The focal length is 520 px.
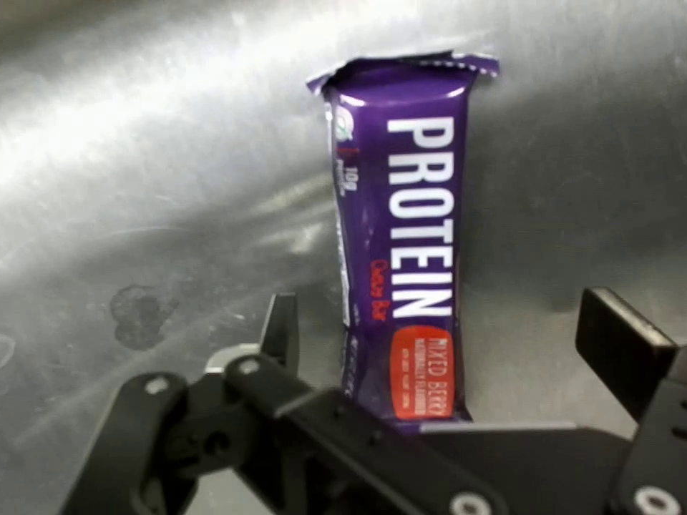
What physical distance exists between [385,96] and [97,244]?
10.5 cm

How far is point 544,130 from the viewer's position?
15.3 centimetres

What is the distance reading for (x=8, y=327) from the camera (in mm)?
181

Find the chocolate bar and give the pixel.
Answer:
(406, 236)

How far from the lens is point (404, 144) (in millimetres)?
138

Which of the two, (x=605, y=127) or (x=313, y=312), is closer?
(x=605, y=127)

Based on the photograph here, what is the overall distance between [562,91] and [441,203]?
1.91 inches

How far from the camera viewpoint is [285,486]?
10.0cm

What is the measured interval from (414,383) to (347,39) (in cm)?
10.4

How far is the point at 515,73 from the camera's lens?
14.8 cm

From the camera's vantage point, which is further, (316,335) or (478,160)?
(316,335)

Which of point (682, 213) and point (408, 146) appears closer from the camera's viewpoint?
point (408, 146)

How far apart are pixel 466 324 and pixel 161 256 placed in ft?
0.341

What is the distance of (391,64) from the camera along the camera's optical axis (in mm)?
134

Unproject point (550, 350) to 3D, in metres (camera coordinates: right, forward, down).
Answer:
(0.070, 0.178, 0.031)

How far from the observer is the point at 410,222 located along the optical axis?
0.145m

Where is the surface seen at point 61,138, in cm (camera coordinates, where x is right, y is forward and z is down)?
(-8.6, 15.8, -3.6)

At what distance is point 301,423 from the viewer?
90 mm
